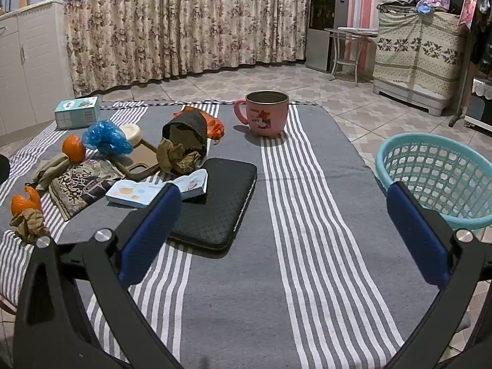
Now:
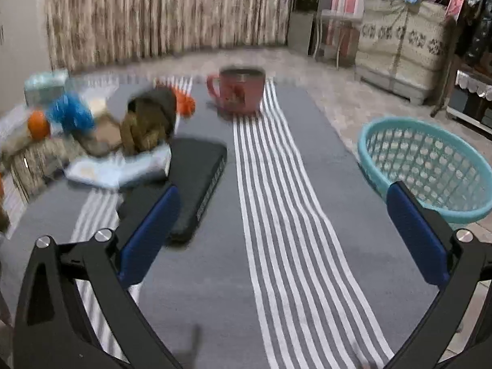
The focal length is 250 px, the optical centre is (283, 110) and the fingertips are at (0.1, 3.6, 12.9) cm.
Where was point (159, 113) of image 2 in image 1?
[193, 137]
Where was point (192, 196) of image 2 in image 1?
[227, 211]
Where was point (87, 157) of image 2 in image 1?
[126, 178]
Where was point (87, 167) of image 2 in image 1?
[127, 187]
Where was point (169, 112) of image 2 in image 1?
[201, 136]
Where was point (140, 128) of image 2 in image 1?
[176, 152]
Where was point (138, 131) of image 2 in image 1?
[175, 155]
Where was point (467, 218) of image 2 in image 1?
[479, 224]
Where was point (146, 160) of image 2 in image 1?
[183, 180]
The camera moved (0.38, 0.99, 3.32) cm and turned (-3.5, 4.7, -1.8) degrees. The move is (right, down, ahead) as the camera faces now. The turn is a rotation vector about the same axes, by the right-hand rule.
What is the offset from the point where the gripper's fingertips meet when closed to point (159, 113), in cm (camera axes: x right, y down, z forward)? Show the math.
In image 1: (193, 137)
Lens distortion: too large to triangulate
Depth ≈ 29.9 cm
Right of the camera ≈ -16.1 cm
Down from the camera ≈ 0.4 cm
From the fingertips = (right, down, depth) − fingertips = (-16.1, 0.4, 29.9) − (0.1, 3.6, 12.9) = (-16.2, -3.2, 17.0) cm
If I closed now, would that point be between the fingertips? no
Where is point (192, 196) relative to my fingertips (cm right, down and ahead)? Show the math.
In image 1: (227, 211)
Lens distortion: too large to triangulate
Depth ≈ 20.9 cm
Right of the camera ≈ -8.3 cm
Down from the camera ≈ 8.0 cm
From the fingertips = (right, down, depth) − fingertips = (-8.3, 8.0, 20.9) − (0.1, 3.6, 12.9) = (-8.4, 4.4, 8.0) cm
If I closed now, would that point be between the fingertips? no
